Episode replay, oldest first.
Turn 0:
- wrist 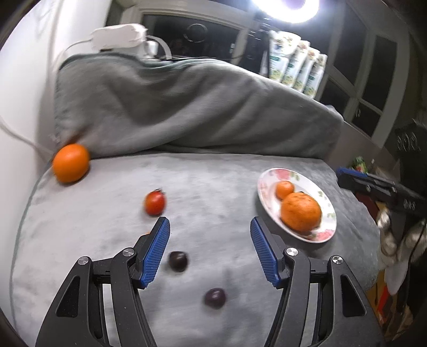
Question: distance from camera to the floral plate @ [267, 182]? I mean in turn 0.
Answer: 29.7 cm.

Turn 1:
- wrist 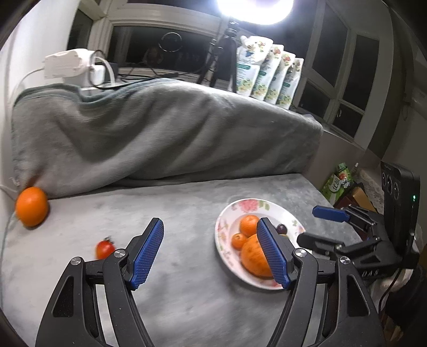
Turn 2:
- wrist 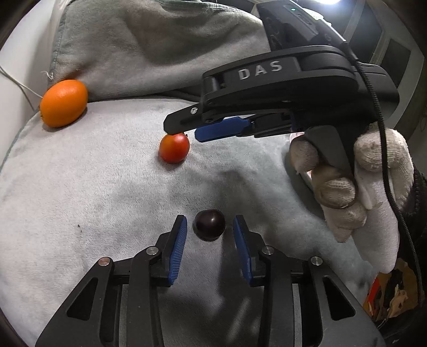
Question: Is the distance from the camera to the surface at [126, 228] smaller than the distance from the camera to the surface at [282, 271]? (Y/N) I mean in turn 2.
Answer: N.

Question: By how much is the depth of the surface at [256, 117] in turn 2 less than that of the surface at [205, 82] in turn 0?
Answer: 12.9 cm.

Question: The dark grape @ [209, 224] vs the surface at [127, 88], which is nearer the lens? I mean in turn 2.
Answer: The dark grape @ [209, 224].

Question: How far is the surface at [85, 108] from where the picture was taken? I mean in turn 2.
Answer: 17.8 cm.

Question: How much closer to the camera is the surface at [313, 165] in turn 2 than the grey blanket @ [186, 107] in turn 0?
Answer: 19.3 cm.

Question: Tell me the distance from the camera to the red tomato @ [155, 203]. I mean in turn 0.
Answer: 21.0 cm.

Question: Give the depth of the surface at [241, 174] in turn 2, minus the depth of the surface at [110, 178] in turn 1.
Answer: -6.6 cm.

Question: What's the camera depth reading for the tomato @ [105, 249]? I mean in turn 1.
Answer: 16.8 cm.

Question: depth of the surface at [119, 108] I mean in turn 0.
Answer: 25.8 cm.

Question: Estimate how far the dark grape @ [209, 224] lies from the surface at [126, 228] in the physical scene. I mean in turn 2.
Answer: 6.4 cm.

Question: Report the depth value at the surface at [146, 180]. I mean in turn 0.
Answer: 26.3 cm.

